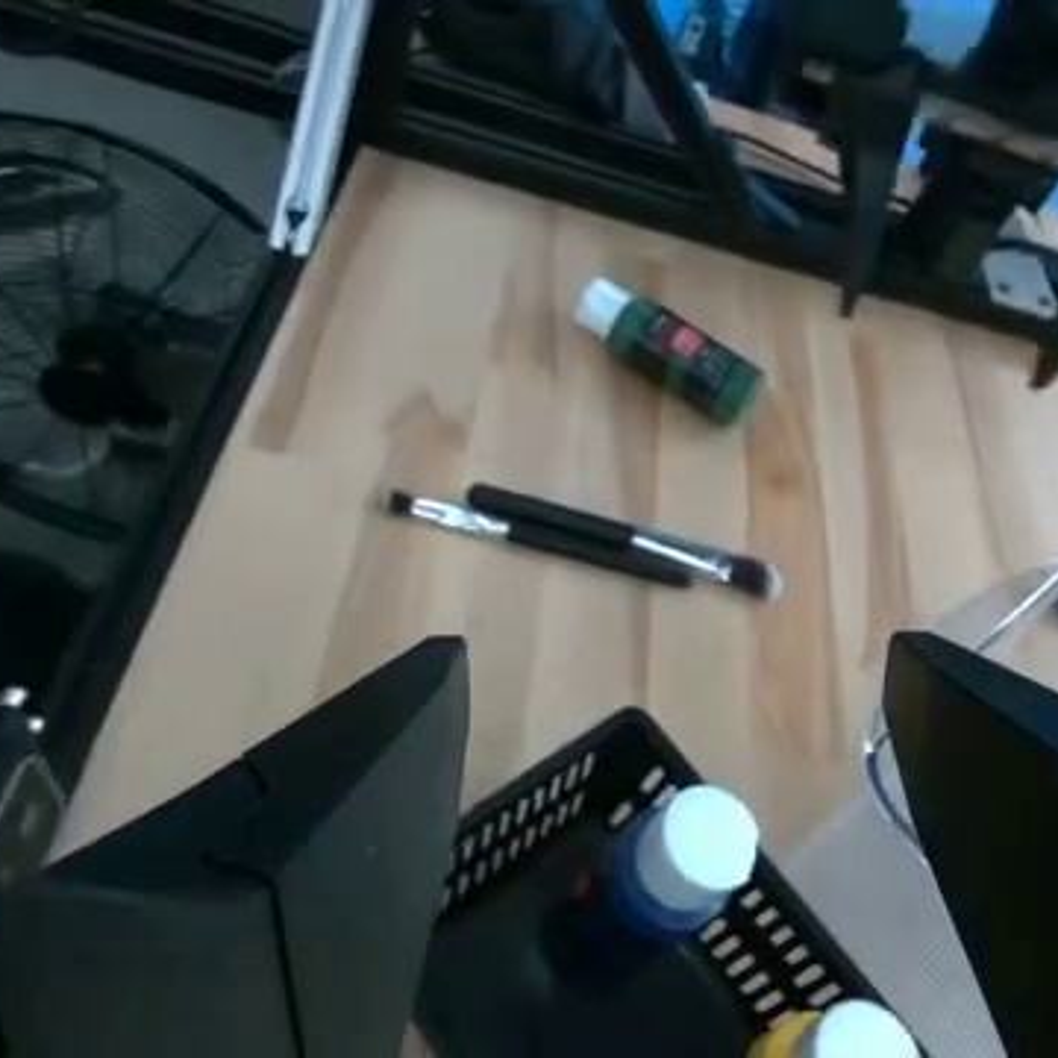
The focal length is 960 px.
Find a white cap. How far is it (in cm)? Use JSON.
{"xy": [695, 853], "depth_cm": 24.0}
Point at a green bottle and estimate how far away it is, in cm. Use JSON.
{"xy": [662, 348], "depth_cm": 47.6}
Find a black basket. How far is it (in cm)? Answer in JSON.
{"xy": [762, 971], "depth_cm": 30.4}
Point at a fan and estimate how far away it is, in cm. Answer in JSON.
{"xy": [36, 351], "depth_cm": 104.4}
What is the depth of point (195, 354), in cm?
105.3
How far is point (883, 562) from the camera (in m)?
0.464
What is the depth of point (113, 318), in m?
1.032
